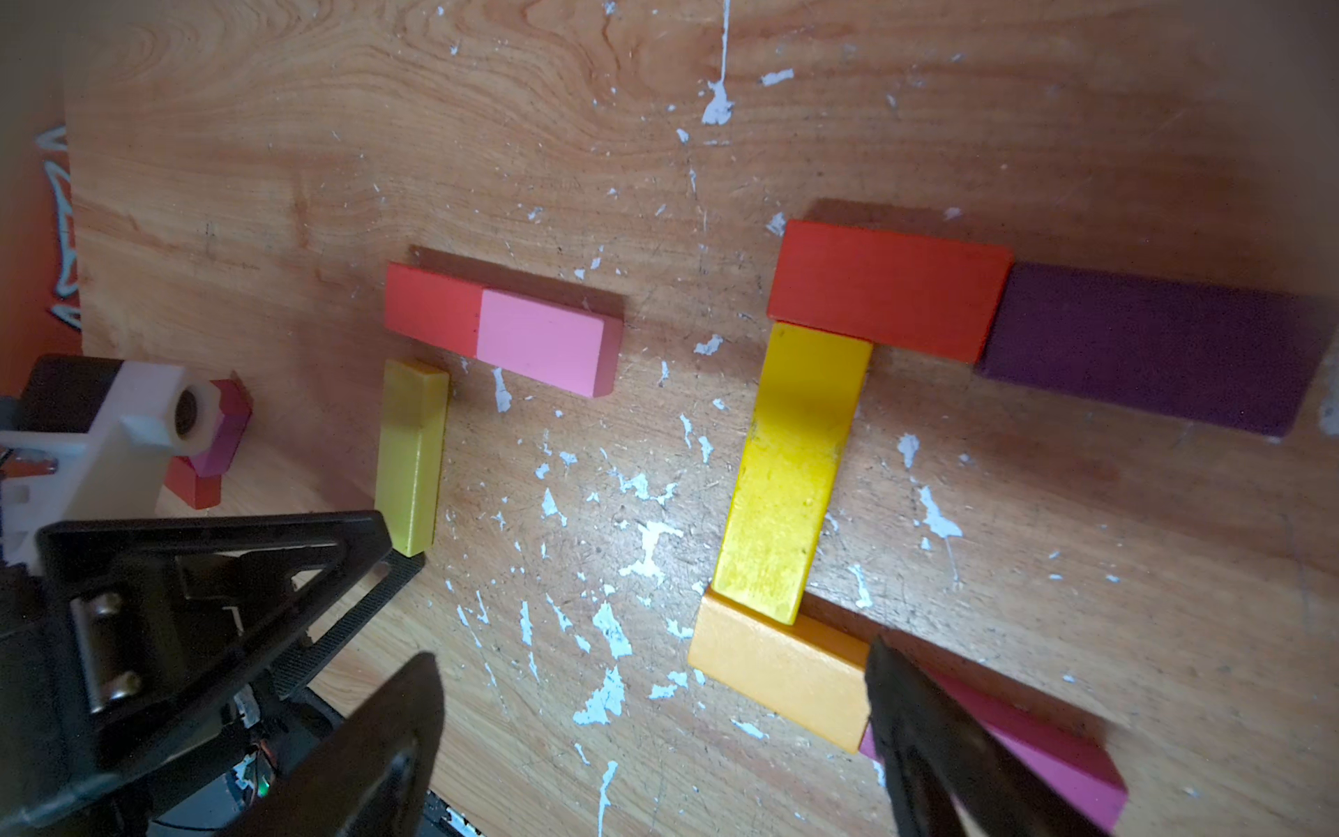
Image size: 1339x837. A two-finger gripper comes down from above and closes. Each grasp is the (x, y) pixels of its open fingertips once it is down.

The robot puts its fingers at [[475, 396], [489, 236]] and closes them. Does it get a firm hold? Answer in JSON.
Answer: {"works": true}

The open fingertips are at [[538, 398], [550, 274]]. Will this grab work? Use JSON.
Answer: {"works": true}

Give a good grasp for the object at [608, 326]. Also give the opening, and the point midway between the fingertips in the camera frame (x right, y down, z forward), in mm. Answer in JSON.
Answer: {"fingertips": [[492, 385], [508, 260]], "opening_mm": 52, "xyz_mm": [-69, -35, 209]}

